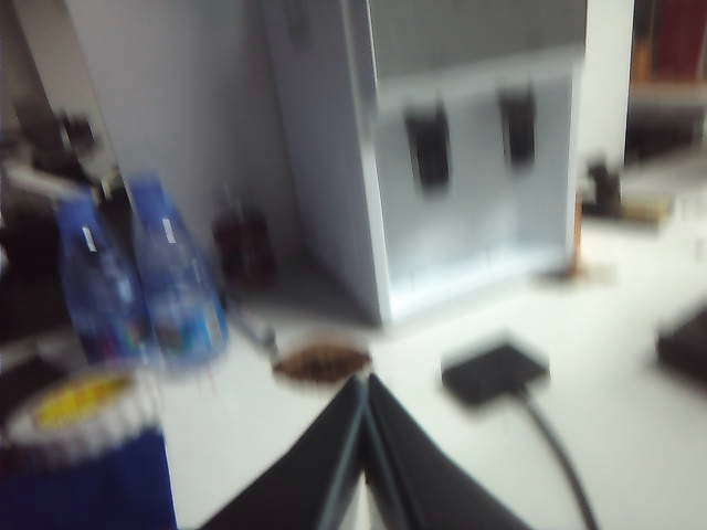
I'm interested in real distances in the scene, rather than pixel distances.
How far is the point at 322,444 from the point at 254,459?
1.135 feet

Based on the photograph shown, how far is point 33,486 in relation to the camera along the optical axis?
0.371 metres

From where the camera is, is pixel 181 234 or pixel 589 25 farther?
pixel 589 25

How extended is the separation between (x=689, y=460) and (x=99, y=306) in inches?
19.71

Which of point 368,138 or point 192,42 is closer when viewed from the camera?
point 368,138

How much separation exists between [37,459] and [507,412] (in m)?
0.369

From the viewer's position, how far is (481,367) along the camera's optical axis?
0.411m

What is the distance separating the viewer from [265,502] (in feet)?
0.210

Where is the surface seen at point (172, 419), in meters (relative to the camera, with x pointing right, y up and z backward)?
(-0.170, -0.136, -0.450)

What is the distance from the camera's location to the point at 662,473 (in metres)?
0.328

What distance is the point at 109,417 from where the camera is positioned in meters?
0.398

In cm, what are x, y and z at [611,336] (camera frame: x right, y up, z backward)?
(22.6, -6.3, -45.8)

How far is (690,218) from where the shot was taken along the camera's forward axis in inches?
25.60

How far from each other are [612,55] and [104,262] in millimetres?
812

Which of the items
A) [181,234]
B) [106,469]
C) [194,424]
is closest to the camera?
[106,469]

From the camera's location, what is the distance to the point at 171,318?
0.483m

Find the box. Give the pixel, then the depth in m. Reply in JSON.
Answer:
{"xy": [494, 368], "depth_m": 0.406}

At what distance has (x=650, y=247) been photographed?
594 millimetres
